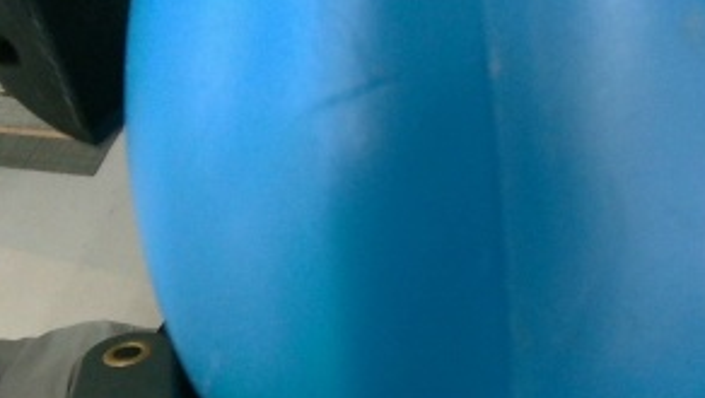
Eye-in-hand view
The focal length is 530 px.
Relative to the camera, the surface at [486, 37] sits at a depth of 5 cm.
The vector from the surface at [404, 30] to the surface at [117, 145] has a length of 147 cm.
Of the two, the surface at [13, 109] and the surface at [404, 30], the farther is the surface at [13, 109].
